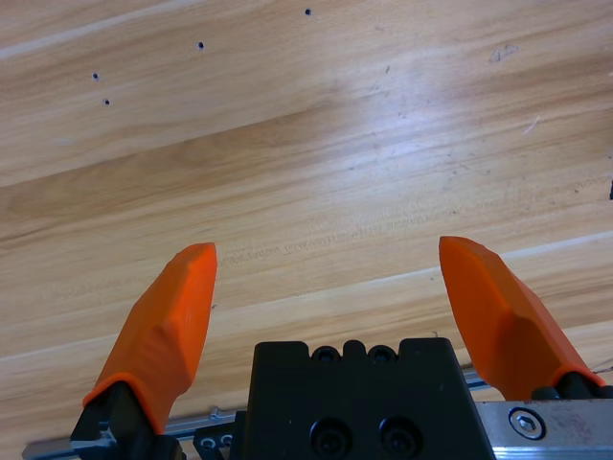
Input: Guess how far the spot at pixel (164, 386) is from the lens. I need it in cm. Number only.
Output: 9.2
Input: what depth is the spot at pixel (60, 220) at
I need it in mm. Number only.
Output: 276
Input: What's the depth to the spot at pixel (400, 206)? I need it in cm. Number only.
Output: 27.5
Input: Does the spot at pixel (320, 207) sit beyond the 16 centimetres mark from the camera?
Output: yes
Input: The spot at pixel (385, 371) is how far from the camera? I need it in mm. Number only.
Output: 73
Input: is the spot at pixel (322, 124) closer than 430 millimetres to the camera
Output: yes
